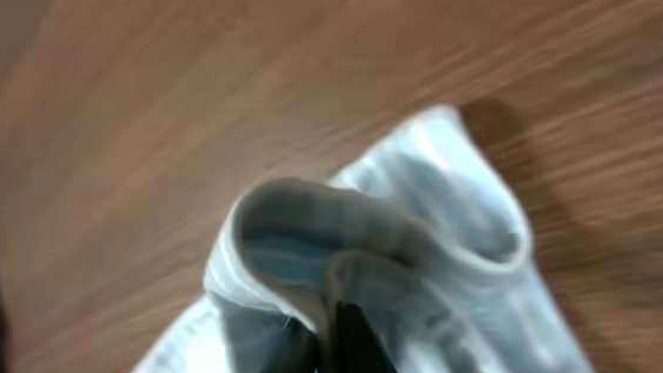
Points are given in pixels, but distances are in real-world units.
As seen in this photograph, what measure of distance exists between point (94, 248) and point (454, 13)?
258mm

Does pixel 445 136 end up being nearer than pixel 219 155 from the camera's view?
Yes

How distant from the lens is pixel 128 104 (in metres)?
0.227

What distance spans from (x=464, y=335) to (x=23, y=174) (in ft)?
1.262

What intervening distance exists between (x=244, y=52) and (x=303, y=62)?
0.036 meters

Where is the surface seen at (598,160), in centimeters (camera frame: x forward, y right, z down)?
(9.5, 6.7, -0.7)

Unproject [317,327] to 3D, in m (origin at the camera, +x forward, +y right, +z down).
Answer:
(0.079, -0.003, 0.029)

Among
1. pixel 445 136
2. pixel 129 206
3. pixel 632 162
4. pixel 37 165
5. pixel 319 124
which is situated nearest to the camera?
pixel 632 162

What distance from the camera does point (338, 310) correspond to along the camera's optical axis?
8.6 centimetres

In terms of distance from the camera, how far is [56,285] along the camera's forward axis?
0.295 metres

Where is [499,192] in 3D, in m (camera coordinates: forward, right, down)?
(0.106, 0.047, 0.002)

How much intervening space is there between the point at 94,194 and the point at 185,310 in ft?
0.383

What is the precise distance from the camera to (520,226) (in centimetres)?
10.3

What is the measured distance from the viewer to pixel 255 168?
165 millimetres

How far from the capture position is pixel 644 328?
0.090m

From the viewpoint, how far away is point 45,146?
0.304 m

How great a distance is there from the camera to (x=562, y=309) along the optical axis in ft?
0.327

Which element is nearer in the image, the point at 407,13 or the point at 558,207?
the point at 558,207

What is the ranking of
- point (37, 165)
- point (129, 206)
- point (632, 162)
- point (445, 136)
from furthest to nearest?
point (37, 165) → point (129, 206) → point (445, 136) → point (632, 162)

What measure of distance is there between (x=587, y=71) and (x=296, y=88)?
0.097 m

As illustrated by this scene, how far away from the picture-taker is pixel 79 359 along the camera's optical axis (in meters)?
0.270

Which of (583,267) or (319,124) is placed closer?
(583,267)

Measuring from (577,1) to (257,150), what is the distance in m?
0.121
